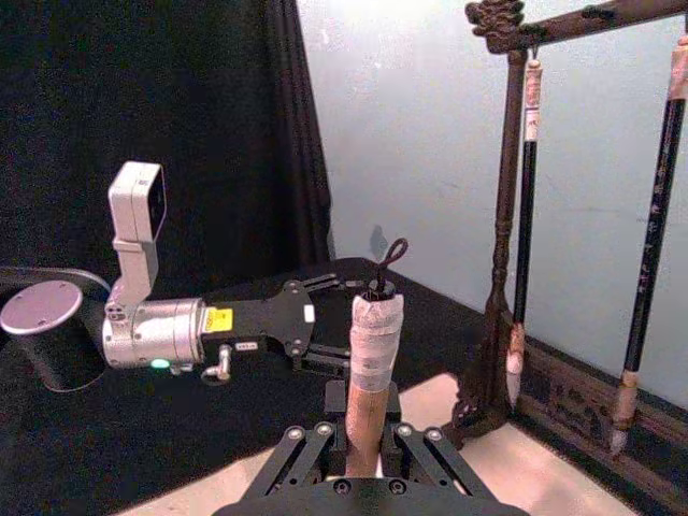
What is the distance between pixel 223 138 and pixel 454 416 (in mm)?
744

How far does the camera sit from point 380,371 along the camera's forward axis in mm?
122

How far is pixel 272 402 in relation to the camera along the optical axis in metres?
0.47

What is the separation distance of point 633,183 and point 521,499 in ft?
1.00

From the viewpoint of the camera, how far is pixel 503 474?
0.35 metres

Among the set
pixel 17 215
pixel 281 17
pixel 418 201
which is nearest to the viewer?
pixel 418 201

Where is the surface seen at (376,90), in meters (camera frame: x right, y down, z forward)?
(0.061, -0.290, 0.731)

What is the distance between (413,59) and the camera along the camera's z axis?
0.63 meters

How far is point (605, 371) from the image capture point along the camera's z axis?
473 mm

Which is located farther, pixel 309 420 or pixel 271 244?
pixel 271 244

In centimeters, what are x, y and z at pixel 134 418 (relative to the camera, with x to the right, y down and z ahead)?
(-22.8, 17.7, 46.4)

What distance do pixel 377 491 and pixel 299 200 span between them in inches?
35.27

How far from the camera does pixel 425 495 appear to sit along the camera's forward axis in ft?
0.32

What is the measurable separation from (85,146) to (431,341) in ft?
2.36

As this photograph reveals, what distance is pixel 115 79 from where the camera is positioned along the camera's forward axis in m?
0.79

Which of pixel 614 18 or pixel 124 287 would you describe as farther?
pixel 124 287

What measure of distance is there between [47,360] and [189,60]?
0.70m

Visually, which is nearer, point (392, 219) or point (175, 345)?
point (175, 345)

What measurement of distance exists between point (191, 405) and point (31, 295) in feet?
0.69

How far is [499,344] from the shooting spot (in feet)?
1.14

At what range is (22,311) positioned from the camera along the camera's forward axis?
0.33 m

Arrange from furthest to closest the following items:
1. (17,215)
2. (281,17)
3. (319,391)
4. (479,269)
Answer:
(281,17) > (17,215) > (479,269) > (319,391)

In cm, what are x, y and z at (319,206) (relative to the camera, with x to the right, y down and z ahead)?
(-5.0, -12.0, 99.1)
